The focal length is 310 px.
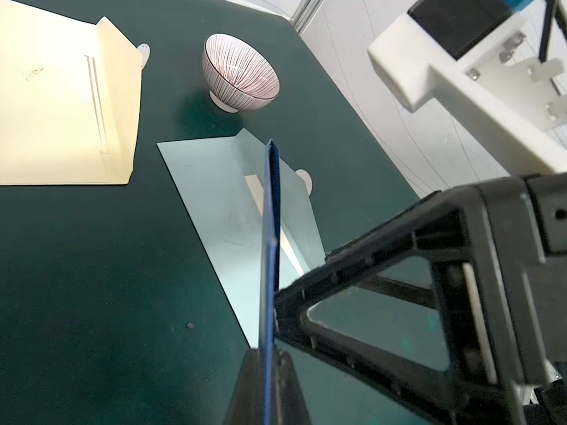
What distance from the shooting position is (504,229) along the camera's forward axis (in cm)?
8.8

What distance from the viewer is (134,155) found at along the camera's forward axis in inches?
11.93

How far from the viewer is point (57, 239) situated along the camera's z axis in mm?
229

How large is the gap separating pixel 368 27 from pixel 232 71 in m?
0.405

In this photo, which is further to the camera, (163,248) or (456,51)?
(163,248)

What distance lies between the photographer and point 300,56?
26.33 inches

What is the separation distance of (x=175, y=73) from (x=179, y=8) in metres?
0.172

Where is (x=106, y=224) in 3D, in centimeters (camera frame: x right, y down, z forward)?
(-14.8, 0.9, 25.5)

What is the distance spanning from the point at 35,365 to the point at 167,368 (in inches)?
3.20

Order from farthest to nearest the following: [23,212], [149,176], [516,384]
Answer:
[149,176]
[23,212]
[516,384]

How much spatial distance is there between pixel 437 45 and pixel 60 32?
0.386 metres

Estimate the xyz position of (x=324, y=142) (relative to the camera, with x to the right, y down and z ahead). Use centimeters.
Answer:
(6.9, -11.5, 53.7)

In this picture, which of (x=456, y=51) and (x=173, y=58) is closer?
(x=456, y=51)

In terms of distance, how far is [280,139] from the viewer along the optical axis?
18.33 inches

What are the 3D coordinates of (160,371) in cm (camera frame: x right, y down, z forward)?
(-8.9, 10.6, 23.0)

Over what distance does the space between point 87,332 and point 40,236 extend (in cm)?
7.6

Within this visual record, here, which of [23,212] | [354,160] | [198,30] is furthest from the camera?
[354,160]

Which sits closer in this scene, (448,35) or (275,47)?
(448,35)

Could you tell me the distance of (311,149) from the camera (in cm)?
50.1

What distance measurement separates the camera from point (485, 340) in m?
0.088

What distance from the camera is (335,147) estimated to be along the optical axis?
1.799 feet

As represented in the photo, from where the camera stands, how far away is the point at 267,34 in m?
0.629

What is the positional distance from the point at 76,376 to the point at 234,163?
0.246 meters
